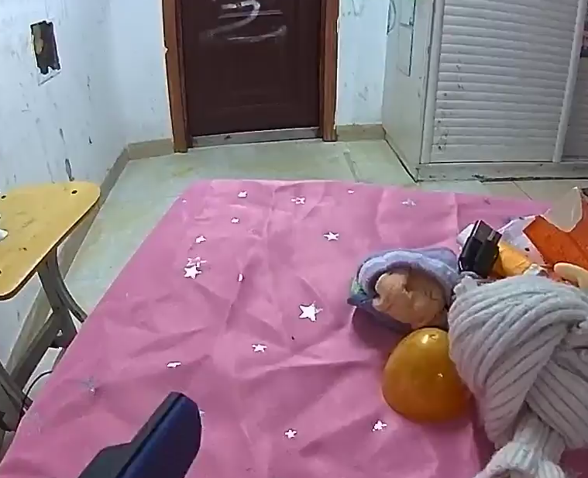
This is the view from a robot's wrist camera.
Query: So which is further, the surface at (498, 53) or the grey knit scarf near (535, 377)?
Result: The surface at (498, 53)
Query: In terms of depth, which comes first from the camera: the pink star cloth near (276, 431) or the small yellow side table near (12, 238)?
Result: The pink star cloth
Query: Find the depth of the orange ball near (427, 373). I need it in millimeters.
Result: 191 mm
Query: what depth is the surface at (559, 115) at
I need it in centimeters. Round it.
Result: 198 cm
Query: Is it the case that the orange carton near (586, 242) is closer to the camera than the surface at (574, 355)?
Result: No
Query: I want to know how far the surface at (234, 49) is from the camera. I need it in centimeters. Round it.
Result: 240 cm
